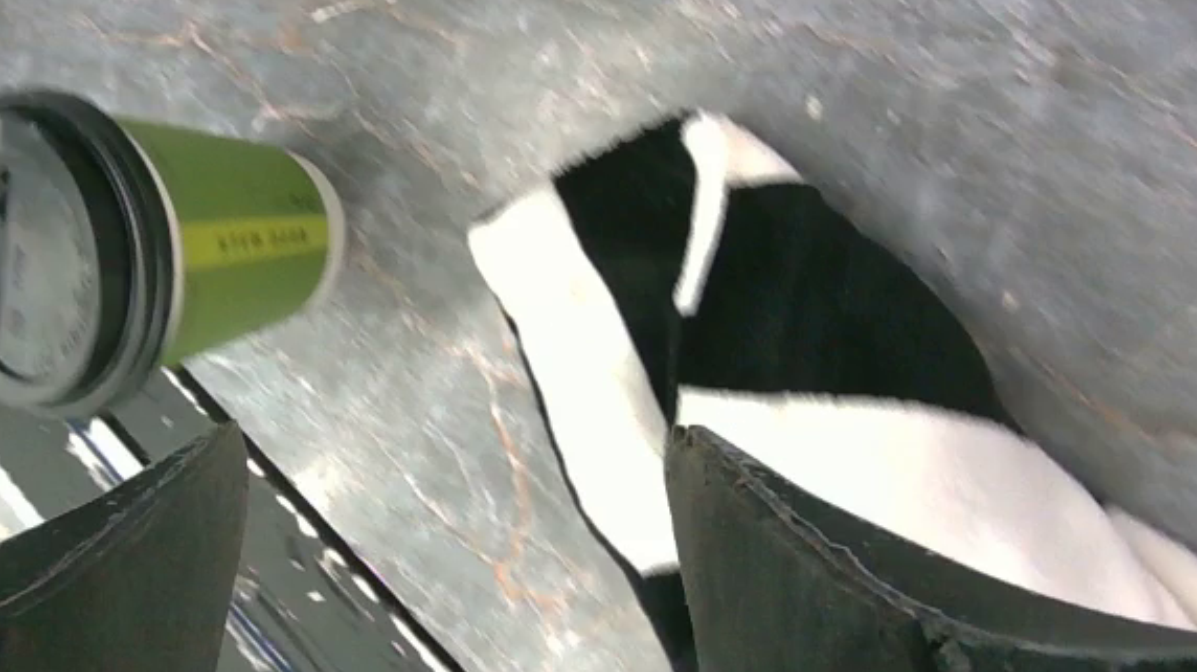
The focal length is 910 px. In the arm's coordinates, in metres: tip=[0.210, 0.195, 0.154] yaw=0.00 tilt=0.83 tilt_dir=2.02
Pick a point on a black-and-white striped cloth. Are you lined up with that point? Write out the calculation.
Black-and-white striped cloth: pixel (712, 308)
Spot straight below the gripper: (656, 333)
Error right in the image ≈ 0.021 m
Error up in the image ≈ 0.012 m
Image right, in the arm's axes = (cos(yaw), sin(yaw)) = (cos(0.00), sin(0.00)) = (1.000, 0.000)
Image up, in the arm's axes = (-sin(yaw), cos(yaw)) = (0.000, 1.000)
Move = error right × image right + error up × image up = 0.021 × (1.000, 0.000) + 0.012 × (0.000, 1.000) = (0.021, 0.012) m
New position = tip + move = (0.210, 0.195) + (0.021, 0.012) = (0.231, 0.207) m
Length of the move = √(0.021² + 0.012²) = 0.024 m
Lined up (within 0.02 m)? 0.024 ≥ 0.02, so no
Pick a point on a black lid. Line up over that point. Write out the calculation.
Black lid: pixel (34, 233)
Spot straight below the gripper: (656, 333)
Error right in the image ≈ -0.135 m
Error up in the image ≈ 0.031 m
Image right, in the arm's axes = (cos(yaw), sin(yaw)) = (cos(0.00), sin(0.00)) = (1.000, 0.000)
Image up, in the arm's axes = (-sin(yaw), cos(yaw)) = (0.000, 1.000)
Move = error right × image right + error up × image up = -0.135 × (1.000, 0.000) + 0.031 × (0.000, 1.000) = (-0.135, 0.031) m
New position = tip + move = (0.210, 0.195) + (-0.135, 0.031) = (0.075, 0.226) m
Length of the move = √((-0.135)² + 0.031²) = 0.139 m
Already lined up (within 0.02 m)? 0.139 ≥ 0.02, so no
